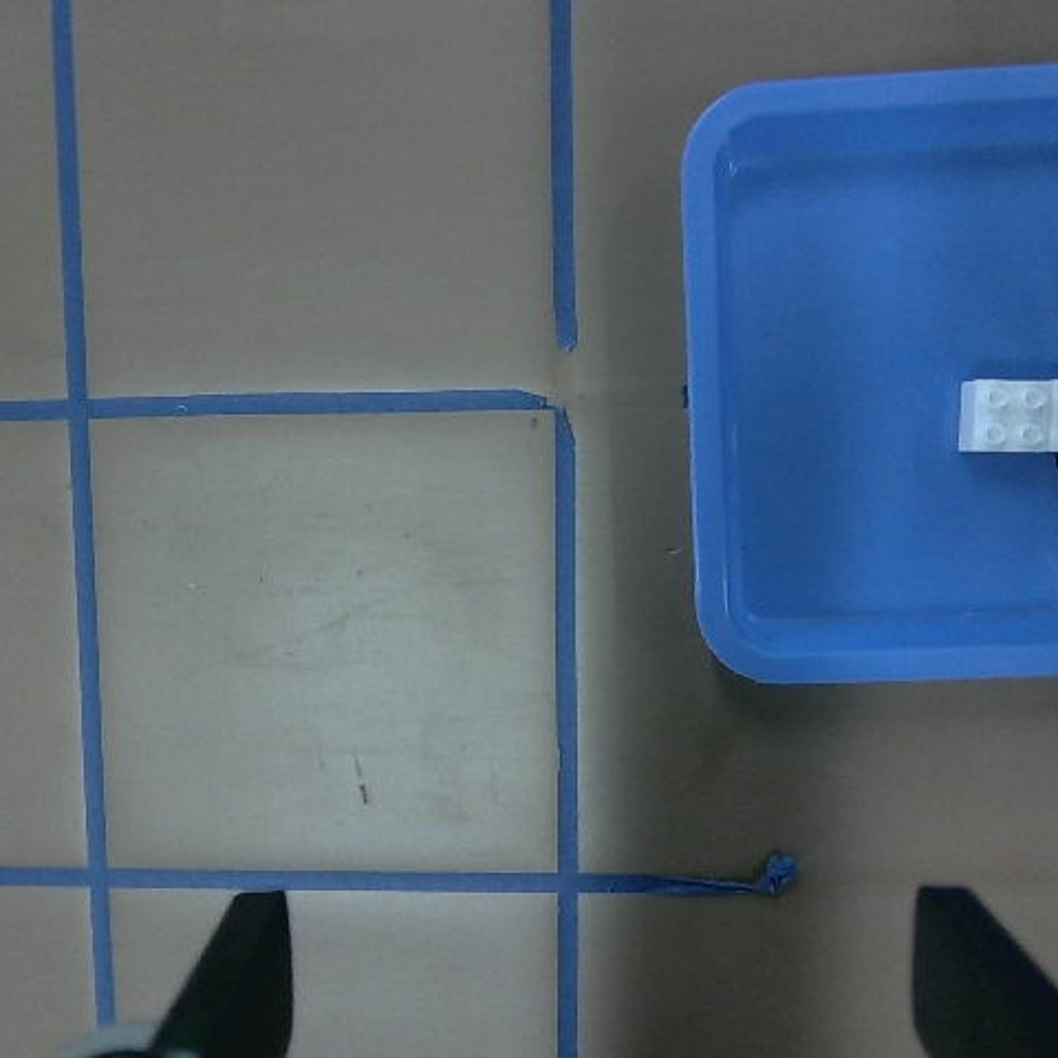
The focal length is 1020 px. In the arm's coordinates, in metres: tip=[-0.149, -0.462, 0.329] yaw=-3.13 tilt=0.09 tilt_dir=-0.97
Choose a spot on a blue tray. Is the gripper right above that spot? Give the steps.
Blue tray: at (902, 236)
Spot straight below the gripper: (596, 626)
Gap right in the image ≈ 0.144 m
Gap up in the image ≈ 0.180 m
Image right, in the arm's axes = (cos(yaw), sin(yaw)) = (cos(-3.13), sin(-3.13)) = (-1.000, -0.012)
Image up, in the arm's axes = (-sin(yaw), cos(yaw)) = (0.012, -1.000)
Move = gap right * image right + gap up * image up = 0.144 * (-1.000, -0.012) + 0.180 * (0.012, -1.000) = (-0.142, -0.182) m
Target = tip + move = (-0.149, -0.462) + (-0.142, -0.182) = (-0.291, -0.644) m
Distance to move = sqrt((-0.142)^2 + (-0.182)^2) = 0.231 m
Lined up (within 0.02 m)? 0.231 >= 0.02, so no
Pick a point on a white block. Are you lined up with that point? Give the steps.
White block: at (1003, 413)
Spot straight below the gripper: (596, 626)
Gap right in the image ≈ 0.184 m
Gap up in the image ≈ 0.097 m
Image right, in the arm's axes = (cos(yaw), sin(yaw)) = (cos(-3.13), sin(-3.13)) = (-1.000, -0.012)
Image up, in the arm's axes = (-sin(yaw), cos(yaw)) = (0.012, -1.000)
Move = gap right * image right + gap up * image up = 0.184 * (-1.000, -0.012) + 0.097 * (0.012, -1.000) = (-0.183, -0.099) m
Target = tip + move = (-0.149, -0.462) + (-0.183, -0.099) = (-0.332, -0.561) m
Distance to move = sqrt((-0.183)^2 + (-0.099)^2) = 0.208 m
Lined up (within 0.02 m)? 0.208 >= 0.02, so no
